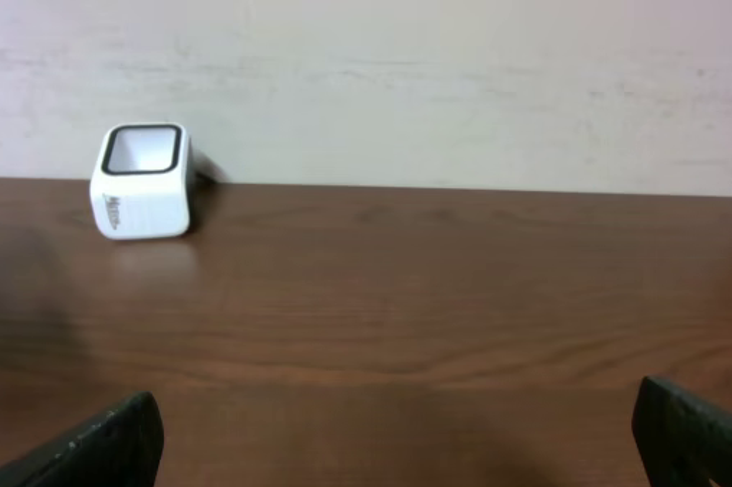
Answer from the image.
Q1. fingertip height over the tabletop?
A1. 16.2 centimetres

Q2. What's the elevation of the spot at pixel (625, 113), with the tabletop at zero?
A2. 10.6 centimetres

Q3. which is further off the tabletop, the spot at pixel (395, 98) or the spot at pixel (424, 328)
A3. The spot at pixel (395, 98)

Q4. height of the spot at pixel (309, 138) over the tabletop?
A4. 6.1 centimetres

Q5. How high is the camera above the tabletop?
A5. 24.1 centimetres

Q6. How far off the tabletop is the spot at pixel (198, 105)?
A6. 9.6 centimetres

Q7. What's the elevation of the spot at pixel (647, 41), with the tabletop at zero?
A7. 18.7 centimetres

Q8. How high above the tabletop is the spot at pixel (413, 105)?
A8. 10.5 centimetres

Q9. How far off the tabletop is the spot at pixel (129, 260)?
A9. 0.0 centimetres

